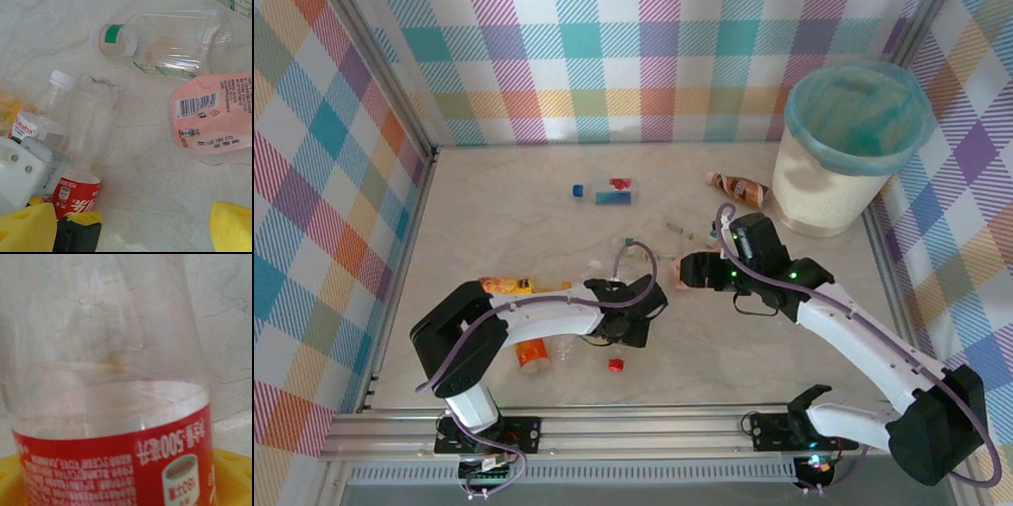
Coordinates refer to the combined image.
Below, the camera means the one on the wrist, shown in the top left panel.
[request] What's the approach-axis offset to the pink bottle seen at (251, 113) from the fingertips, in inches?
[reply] About 3.6 in.
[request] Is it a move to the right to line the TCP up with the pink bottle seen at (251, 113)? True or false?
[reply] True.
